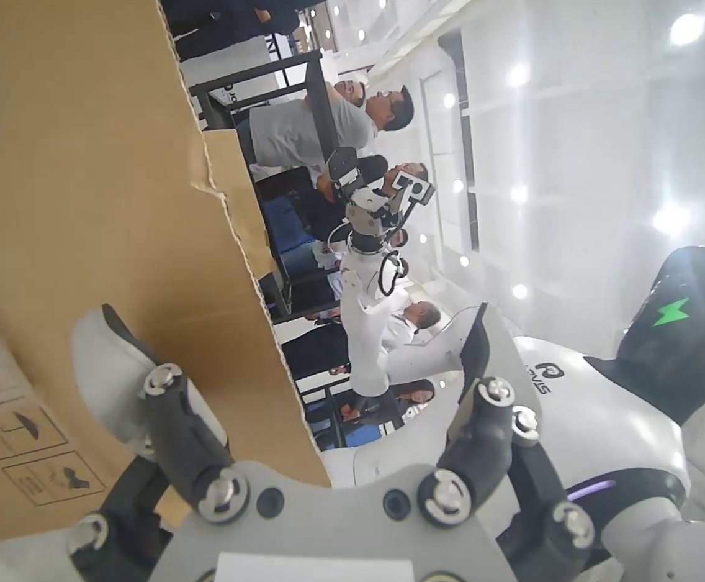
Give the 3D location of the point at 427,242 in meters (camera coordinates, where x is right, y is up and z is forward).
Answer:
(1.640, 1.062, 6.633)

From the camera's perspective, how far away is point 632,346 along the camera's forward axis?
0.467 meters

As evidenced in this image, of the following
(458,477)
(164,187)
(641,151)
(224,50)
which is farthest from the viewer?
(641,151)

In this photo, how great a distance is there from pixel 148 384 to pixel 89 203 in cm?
6.5

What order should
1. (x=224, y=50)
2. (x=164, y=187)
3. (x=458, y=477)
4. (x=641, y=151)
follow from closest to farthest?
1. (x=458, y=477)
2. (x=164, y=187)
3. (x=224, y=50)
4. (x=641, y=151)

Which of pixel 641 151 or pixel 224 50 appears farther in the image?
pixel 641 151

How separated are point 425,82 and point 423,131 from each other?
2.713 ft

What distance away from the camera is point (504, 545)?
6.9 centimetres

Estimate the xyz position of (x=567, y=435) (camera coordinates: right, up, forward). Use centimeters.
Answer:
(26.2, -17.5, 35.9)

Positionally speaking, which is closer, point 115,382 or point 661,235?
point 115,382

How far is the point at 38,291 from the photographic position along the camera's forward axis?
3.80 inches

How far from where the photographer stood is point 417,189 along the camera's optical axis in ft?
1.635

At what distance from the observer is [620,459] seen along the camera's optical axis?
1.099ft

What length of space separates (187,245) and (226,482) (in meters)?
0.077

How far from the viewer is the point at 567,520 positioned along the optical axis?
63mm

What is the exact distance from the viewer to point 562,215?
437.2 centimetres

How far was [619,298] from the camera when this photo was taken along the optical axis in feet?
13.800

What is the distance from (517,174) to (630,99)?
153.4 cm

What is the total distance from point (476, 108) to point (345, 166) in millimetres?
5634

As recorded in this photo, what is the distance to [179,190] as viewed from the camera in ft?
0.308

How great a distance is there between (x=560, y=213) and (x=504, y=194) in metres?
0.898

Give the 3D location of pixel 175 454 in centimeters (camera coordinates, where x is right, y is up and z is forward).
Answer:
(-4.0, -3.7, 6.3)
